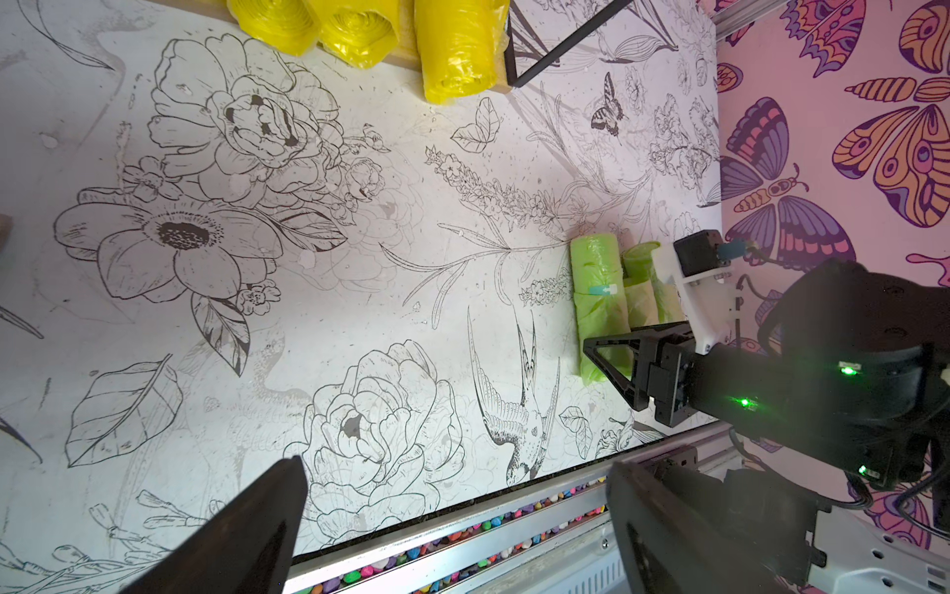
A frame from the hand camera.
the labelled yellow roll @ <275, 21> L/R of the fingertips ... left
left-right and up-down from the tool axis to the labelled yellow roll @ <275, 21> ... left 109mm, then up 133mm
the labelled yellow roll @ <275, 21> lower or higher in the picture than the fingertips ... higher
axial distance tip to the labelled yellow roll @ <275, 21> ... 181mm
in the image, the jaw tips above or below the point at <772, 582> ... above
